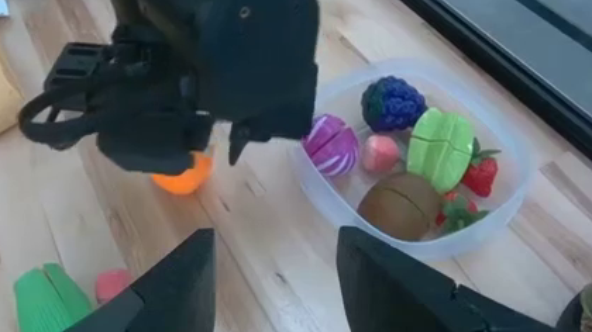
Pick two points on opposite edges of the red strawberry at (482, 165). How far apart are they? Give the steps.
Real size ≈ 3.7 cm
Edges: (474, 192), (488, 149)
Apparent size = √((488 - 474)² + (192 - 149)²) = 45 px
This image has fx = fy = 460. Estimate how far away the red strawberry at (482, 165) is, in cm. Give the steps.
Distance = focal length · real size / apparent size = 460 · 3.7 / 45 = 37.8 cm
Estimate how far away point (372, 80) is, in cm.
41.9
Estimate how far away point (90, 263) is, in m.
0.36
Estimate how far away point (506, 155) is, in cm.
37.8
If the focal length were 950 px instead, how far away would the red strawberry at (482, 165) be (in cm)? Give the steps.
Distance = focal length · real size / apparent size = 950 · 3.7 / 45 = 78.1 cm
